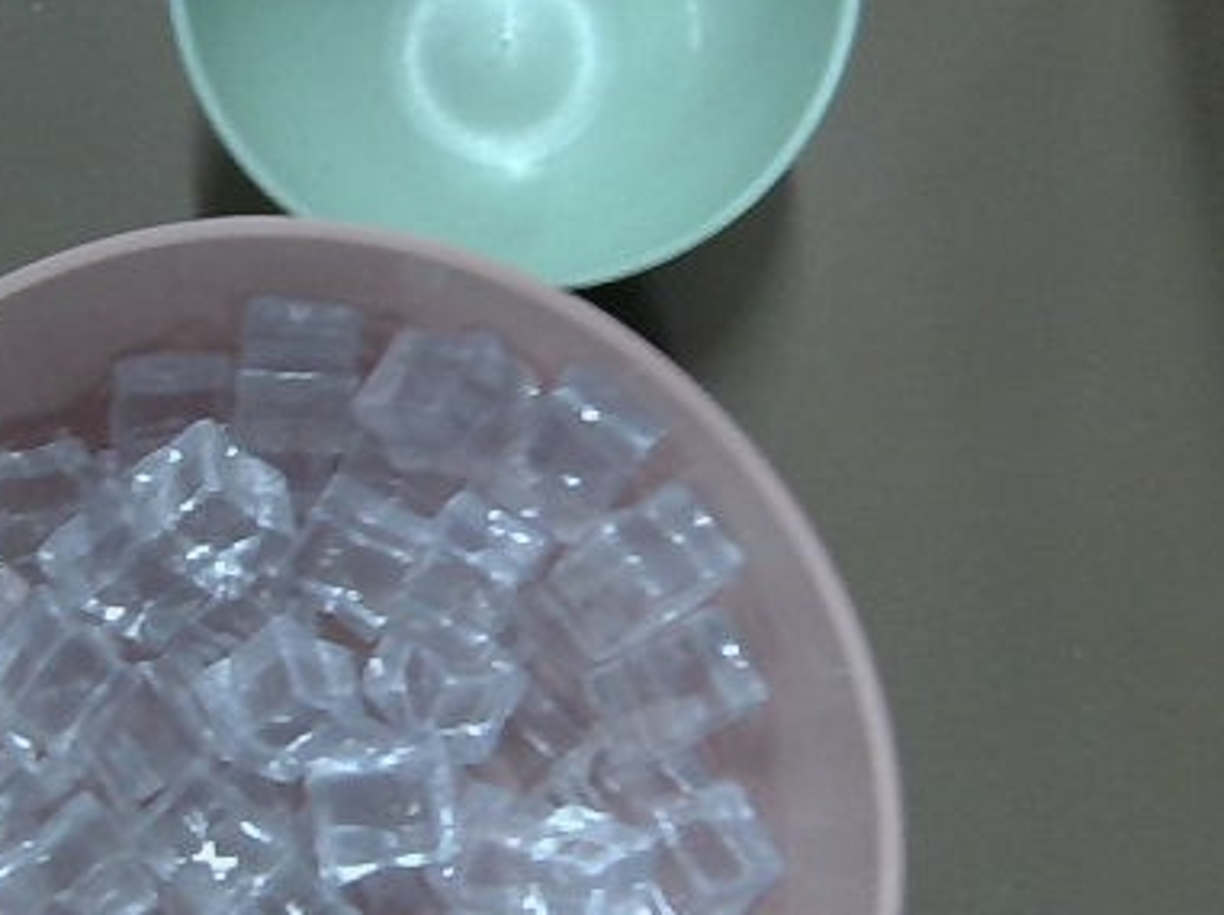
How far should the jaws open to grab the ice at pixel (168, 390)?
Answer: 2 centimetres
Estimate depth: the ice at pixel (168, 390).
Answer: 29 centimetres
